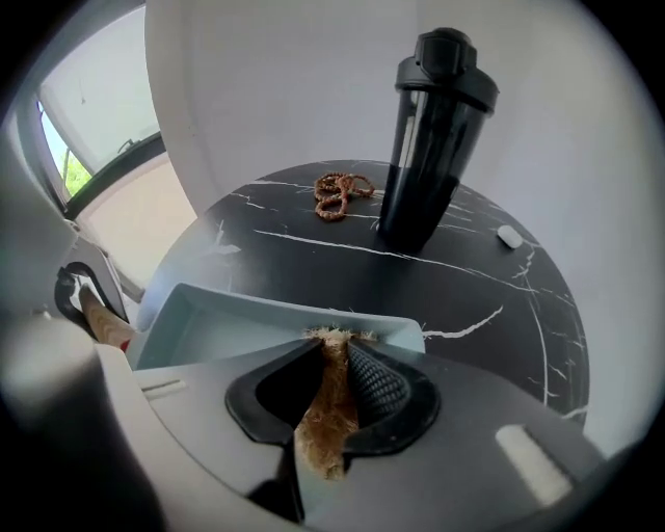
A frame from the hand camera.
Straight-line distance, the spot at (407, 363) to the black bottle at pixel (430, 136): 17 centimeters.
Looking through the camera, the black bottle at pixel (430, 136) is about 10 centimeters away.
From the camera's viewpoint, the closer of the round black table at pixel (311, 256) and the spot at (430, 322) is the spot at (430, 322).
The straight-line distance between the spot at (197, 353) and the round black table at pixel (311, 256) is 15 centimeters.
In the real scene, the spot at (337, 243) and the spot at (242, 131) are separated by 57 centimeters, point to point.
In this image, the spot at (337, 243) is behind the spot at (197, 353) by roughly 10 centimeters.
